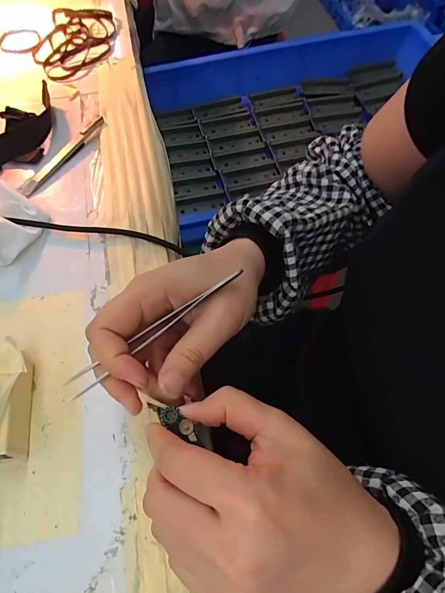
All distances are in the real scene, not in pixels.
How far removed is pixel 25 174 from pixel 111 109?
0.126 meters

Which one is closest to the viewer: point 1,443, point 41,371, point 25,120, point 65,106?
point 1,443

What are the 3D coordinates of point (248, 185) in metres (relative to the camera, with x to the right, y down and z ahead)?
(0.035, -0.174, 0.620)

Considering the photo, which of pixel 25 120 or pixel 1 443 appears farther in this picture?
pixel 25 120

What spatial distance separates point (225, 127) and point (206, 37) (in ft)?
1.307

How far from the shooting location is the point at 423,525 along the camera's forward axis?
15.2 cm

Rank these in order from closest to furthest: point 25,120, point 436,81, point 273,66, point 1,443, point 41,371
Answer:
point 1,443, point 41,371, point 436,81, point 25,120, point 273,66

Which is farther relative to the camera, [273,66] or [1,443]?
[273,66]

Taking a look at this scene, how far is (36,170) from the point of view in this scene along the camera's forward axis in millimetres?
372

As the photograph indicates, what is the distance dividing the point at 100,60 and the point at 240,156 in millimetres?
263

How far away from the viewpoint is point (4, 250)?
0.300 m

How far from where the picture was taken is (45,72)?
48.2 cm

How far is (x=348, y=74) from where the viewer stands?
2.613ft

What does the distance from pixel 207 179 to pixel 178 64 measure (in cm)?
22.1

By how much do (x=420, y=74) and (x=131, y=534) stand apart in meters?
0.377

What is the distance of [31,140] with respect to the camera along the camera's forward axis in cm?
37.9

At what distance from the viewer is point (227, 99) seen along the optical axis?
0.734m

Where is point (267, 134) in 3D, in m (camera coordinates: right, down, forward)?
(0.070, -0.279, 0.691)

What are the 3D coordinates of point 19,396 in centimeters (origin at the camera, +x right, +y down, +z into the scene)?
(-14.2, 7.0, 21.2)

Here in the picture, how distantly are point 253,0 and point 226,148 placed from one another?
462mm

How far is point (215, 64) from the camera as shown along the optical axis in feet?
2.321

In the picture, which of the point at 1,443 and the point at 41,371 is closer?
the point at 1,443

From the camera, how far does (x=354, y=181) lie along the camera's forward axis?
0.335 metres
